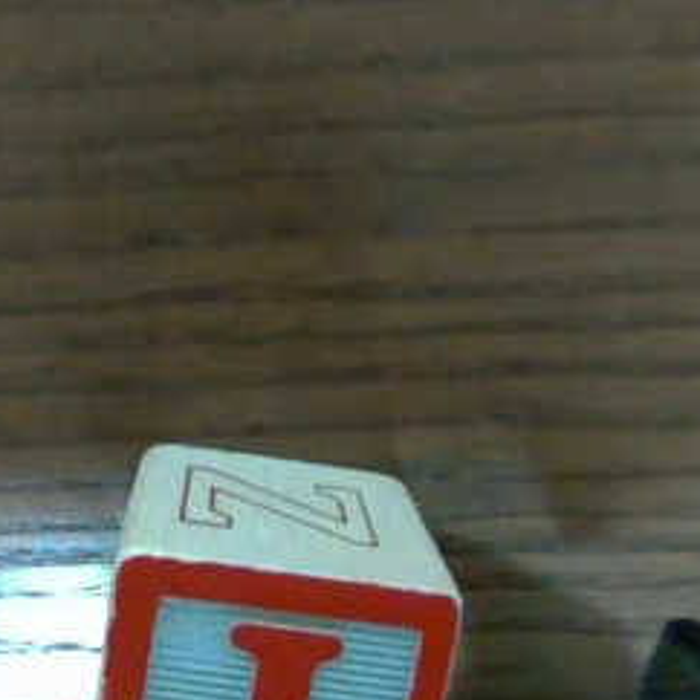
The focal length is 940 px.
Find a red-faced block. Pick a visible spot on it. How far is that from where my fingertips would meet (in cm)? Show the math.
Where the fingertips would meet: at (214, 665), depth ≈ 9.5 cm
Red-faced block: at (284, 623), depth ≈ 8.0 cm
Forward = object depth - fingertip depth = 8.0 - 9.5 = -1.5 cm
Right of the fingertips ≈ 0.6 cm
Down from the fingertips ≈ -0.9 cm
Straight-line distance = √(forward² + right² + down²) = √((-1.5)² + 0.6² + (-0.9)²) = 1.8 cm
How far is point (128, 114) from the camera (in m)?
0.104
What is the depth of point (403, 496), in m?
0.103
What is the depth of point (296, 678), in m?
0.081
